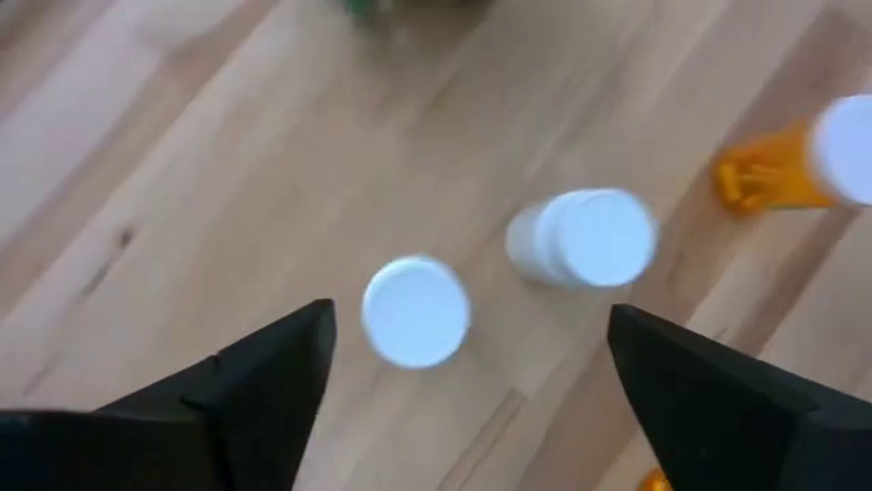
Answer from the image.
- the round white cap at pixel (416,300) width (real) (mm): 36
